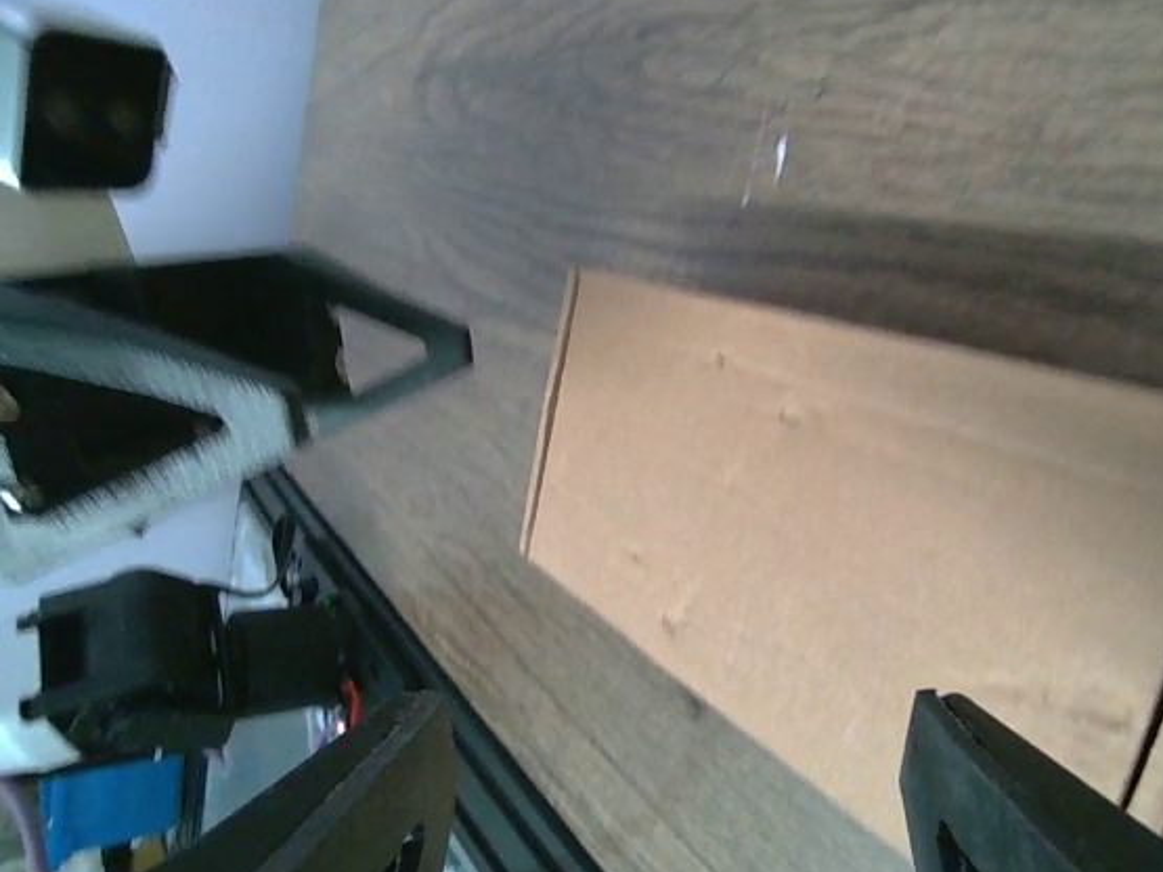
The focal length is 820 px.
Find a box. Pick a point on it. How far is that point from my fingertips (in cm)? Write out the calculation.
Where the fingertips would meet: pixel (680, 741), depth ≈ 9.5 cm
Box: pixel (830, 518), depth ≈ 16.6 cm
Forward = object depth - fingertip depth = 16.6 - 9.5 = 7.1 cm
Right of the fingertips ≈ 3.2 cm
Down from the fingertips ≈ -2.0 cm
Distance = sqrt(forward^2 + right^2 + down^2) = sqrt(7.1^2 + 3.2^2 + (-2.0)^2) = 8.0 cm
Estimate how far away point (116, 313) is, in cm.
21.5
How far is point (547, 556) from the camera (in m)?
0.245
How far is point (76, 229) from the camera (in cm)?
21.3
